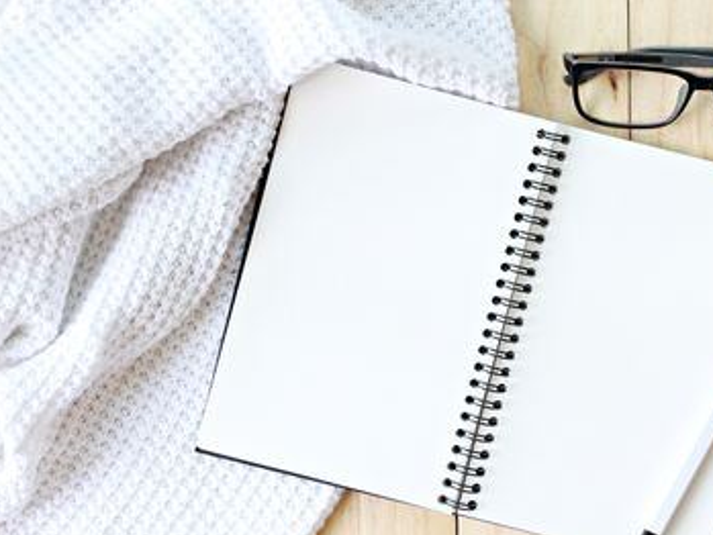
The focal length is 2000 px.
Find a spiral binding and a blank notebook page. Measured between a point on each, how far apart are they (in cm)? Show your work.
Spiral binding: at (503, 321), depth ~ 100.0 cm
Blank notebook page: at (366, 282), depth ~ 100.1 cm
Offset across the image ~ 7.1 cm
Depth offset = 100.1 - 100.0 = 0.1 cm
Total distance = sqrt(offset across the image**2 + depth offset**2) = sqrt(7.1**2 + 0.1**2) = 7.1 cm
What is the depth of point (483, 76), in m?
0.995
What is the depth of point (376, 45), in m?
0.971
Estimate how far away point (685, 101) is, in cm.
100.3
